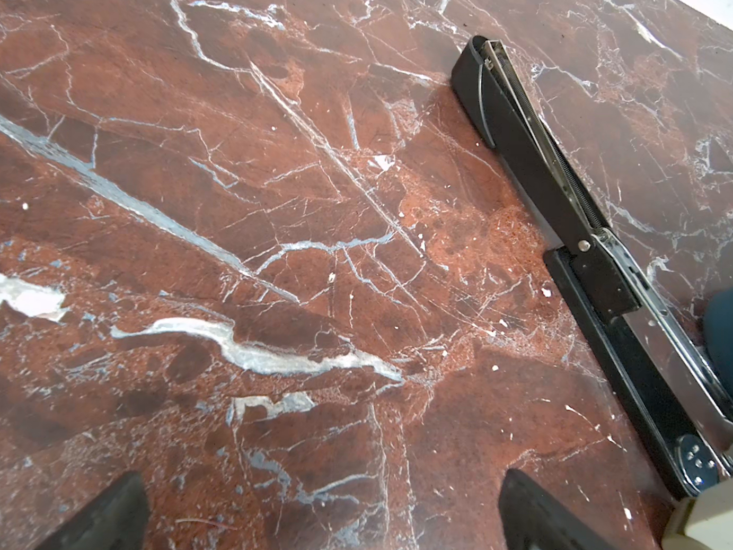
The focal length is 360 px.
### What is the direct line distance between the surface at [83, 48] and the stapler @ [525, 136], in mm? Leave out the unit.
248

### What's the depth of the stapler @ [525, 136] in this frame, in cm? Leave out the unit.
23.8

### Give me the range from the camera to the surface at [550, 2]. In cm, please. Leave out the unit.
36.9

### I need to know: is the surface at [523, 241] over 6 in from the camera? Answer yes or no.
yes

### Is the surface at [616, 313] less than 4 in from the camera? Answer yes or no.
no

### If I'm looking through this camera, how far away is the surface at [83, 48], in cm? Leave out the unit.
16.3

